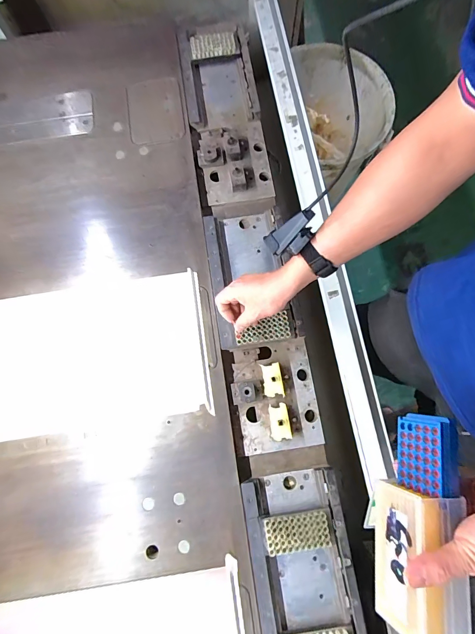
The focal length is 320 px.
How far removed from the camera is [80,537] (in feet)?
1.749

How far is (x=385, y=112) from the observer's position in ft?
3.389

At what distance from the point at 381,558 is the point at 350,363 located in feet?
0.961

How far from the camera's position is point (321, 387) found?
0.855m

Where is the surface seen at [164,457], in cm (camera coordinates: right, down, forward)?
(-12.7, 24.4, 56.1)

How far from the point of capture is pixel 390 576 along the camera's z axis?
1.025ft

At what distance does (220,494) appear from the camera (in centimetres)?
55.0

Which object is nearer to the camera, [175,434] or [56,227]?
[175,434]

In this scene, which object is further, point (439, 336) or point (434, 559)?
point (439, 336)

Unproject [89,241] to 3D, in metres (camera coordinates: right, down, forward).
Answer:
(-0.303, -0.154, 0.659)

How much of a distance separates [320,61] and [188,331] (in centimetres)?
109.8

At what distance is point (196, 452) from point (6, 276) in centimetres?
50.6

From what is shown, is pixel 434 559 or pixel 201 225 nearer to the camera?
pixel 434 559

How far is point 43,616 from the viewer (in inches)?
22.29

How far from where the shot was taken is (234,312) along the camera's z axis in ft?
1.841

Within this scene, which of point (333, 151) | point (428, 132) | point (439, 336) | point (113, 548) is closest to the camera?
point (428, 132)

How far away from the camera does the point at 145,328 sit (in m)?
0.619

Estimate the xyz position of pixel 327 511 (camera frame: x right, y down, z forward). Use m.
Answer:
(0.147, 0.318, 0.528)

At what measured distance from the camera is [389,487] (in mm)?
330

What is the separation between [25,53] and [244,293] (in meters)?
0.832

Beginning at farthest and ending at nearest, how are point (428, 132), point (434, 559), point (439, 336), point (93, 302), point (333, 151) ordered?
1. point (333, 151)
2. point (93, 302)
3. point (439, 336)
4. point (428, 132)
5. point (434, 559)

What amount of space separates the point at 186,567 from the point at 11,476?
1.112 feet

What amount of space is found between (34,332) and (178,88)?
1.997 feet
